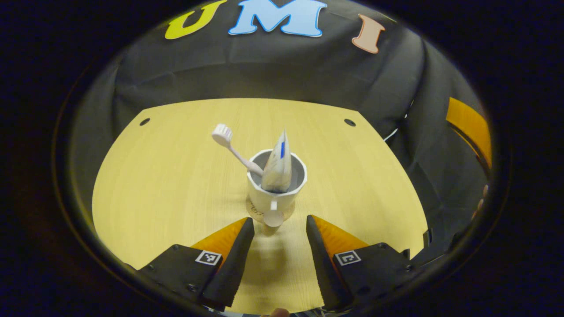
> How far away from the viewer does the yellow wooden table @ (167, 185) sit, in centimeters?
23.0 cm
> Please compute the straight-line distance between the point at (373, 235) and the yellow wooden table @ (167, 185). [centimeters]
48.7 cm
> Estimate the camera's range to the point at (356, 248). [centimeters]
7.1 cm
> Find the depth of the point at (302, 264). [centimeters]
18.6 cm
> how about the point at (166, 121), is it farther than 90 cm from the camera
No
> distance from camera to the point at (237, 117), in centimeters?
41.7 cm
